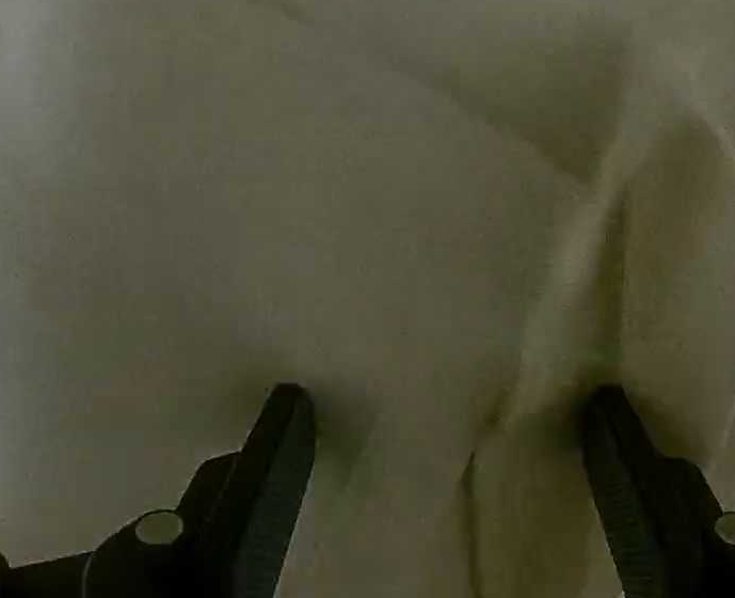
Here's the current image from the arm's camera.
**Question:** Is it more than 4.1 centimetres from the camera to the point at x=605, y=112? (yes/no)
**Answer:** yes

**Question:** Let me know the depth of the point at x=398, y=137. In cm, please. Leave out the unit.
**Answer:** 10.3

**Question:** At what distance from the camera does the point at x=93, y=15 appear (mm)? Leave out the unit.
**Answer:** 110

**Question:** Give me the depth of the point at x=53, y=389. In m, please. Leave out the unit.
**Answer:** 0.128

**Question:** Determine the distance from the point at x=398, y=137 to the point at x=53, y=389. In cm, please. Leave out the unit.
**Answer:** 8.9

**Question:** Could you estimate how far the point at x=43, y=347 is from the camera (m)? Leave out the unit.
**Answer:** 0.126

